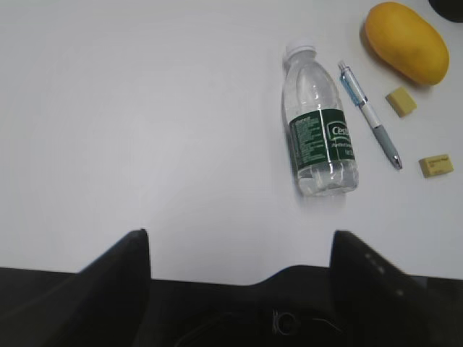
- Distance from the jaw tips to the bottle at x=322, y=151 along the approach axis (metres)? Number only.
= 0.227
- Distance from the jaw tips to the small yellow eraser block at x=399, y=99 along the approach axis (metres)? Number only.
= 0.329
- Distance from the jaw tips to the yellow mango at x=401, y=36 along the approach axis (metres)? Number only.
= 0.338
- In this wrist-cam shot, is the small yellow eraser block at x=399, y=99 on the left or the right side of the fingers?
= right
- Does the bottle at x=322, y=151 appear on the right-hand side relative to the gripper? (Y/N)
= Y
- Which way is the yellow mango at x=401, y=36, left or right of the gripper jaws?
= right
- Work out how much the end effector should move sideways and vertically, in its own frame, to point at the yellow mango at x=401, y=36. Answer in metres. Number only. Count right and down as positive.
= [0.191, -0.058]
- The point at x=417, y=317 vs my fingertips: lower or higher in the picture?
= lower
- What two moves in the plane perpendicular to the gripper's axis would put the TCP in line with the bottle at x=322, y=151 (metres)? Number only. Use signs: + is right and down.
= [0.085, 0.043]
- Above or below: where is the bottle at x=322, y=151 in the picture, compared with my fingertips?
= above
